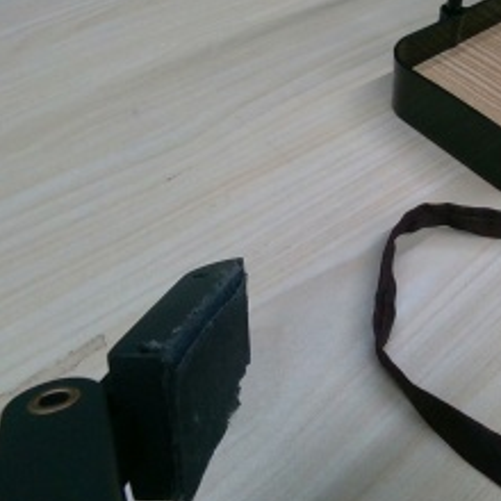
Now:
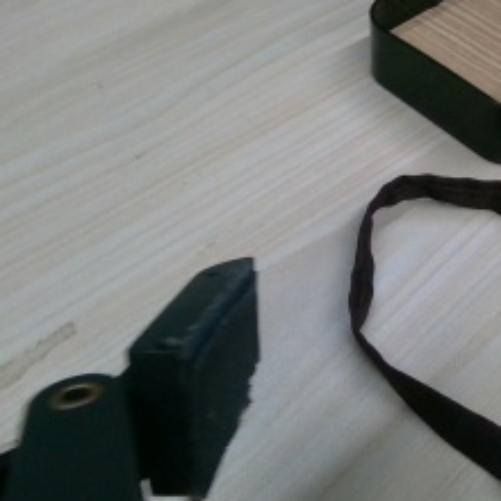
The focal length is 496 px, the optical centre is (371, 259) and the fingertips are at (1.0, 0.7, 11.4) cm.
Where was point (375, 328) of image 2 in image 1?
[397, 349]
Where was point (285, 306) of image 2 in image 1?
[309, 325]
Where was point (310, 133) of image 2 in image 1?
[335, 161]
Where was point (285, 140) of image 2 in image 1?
[311, 166]
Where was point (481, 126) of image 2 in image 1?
[497, 159]
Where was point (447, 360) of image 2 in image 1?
[466, 382]
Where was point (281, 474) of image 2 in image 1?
[303, 489]
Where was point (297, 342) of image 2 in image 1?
[320, 360]
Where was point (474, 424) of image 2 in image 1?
[493, 443]
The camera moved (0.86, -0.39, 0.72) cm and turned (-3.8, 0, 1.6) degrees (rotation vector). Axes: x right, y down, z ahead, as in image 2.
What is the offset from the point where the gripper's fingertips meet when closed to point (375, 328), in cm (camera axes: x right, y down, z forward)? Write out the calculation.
Same point in image 1: (397, 349)
Lens distortion: small
Corrected for the turn = (397, 349) rotated by (3.8, 0, -1.6) degrees = (399, 315)
Shift in x = 399 - 375 = 24 px
Pixels from centre = 399 - 371 = 28 px
Depth = (focal length × move right - pixels from centre × move ahead) / shift = (496 × 0.86 - 28 × 0.72) / 24 = (426.56 - 20.16) / 24 = 406.4 / 24 = 16.9 cm
Right of the camera = (x - centre x) × depth / focal length = (375 - 371) × 16.9 / 496 = 0.1 cm
Down from the camera = (y - centre y) × depth / focal length = (328 - 259) × 16.9 / 496 = 2.4 cm
Offset = (right, down, depth) - fingertips = (0.1, 2.4, 16.9) - (1.0, 0.7, 11.4) = (-0.9, 1.7, 5.5) cm
Between the fingers? no
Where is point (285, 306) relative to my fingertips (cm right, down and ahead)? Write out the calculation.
Same point in image 1: (309, 325)
Lens distortion: small
Corrected for the turn = (309, 325) rotated by (3.8, 0, -1.6) degrees = (311, 293)
Shift in x = 311 - 285 = 26 px
Pixels from centre = 311 - 371 = -60 px
Depth = (focal length × move right - pixels from centre × move ahead) / shift = (496 × 0.86 - (-60) × 0.72) / 26 = (426.56 - (-43.2)) / 26 = 469.76 / 26 = 18.1 cm
Right of the camera = (x - centre x) × depth / focal length = (285 - 371) × 18.1 / 496 = -3.1 cm
Down from the camera = (y - centre y) × depth / focal length = (306 - 259) × 18.1 / 496 = 1.7 cm
Offset = (right, down, depth) - fingertips = (-3.1, 1.7, 18.1) - (1.0, 0.7, 11.4) = (-4.1, 1.0, 6.7) cm
Between the fingers? no
